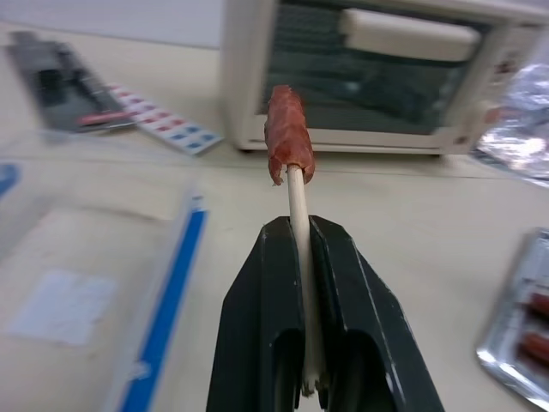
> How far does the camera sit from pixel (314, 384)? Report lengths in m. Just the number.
0.065
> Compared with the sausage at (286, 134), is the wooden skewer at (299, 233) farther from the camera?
nope
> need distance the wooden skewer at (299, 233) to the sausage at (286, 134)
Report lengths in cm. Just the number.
4.7
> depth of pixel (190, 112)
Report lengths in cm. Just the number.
40.7
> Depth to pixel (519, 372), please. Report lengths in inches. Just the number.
8.5
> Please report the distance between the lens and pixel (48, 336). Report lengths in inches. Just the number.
7.3
